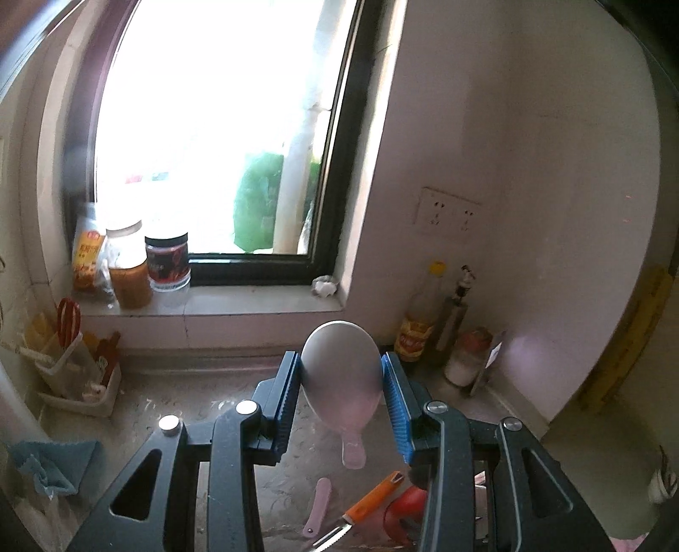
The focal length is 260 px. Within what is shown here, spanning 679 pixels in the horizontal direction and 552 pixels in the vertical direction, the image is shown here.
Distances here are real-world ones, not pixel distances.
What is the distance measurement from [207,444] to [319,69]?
637 millimetres

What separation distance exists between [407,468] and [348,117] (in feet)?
2.000

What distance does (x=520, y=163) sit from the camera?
424 mm

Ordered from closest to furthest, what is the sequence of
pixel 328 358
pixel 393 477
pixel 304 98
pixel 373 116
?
pixel 328 358 → pixel 393 477 → pixel 373 116 → pixel 304 98

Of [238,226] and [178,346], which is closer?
[178,346]

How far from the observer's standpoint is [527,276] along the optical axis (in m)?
0.447

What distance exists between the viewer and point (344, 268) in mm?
494

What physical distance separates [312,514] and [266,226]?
0.539 metres

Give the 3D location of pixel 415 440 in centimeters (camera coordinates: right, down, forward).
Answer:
(2.4, 4.5, 6.8)

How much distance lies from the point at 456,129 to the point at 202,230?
54.4 cm

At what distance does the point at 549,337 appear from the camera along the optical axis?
1.290 feet

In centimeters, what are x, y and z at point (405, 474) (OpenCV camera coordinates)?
(10.4, 28.3, 32.1)

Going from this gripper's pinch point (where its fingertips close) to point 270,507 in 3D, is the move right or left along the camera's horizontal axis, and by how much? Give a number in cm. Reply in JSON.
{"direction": "left", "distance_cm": 8.8}

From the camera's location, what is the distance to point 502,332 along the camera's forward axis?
449mm

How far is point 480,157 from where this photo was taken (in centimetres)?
42.5

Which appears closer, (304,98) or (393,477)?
(393,477)

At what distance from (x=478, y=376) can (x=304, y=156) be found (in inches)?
23.65

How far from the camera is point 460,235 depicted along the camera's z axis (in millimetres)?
495

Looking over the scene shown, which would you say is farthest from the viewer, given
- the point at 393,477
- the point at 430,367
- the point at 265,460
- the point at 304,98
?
the point at 430,367

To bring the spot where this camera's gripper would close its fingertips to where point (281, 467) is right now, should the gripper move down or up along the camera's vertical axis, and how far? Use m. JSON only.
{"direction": "down", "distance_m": 0.218}

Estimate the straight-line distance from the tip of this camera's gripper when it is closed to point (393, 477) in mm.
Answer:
309

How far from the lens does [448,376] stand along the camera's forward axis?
530 millimetres

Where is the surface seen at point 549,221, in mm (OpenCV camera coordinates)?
(423, -140, 382)

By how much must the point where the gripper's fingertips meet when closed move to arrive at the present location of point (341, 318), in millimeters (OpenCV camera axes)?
(7, 18, 374)

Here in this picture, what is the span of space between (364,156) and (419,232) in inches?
6.72

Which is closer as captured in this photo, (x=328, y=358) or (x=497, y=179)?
(x=328, y=358)

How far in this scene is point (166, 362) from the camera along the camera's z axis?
40.0 centimetres
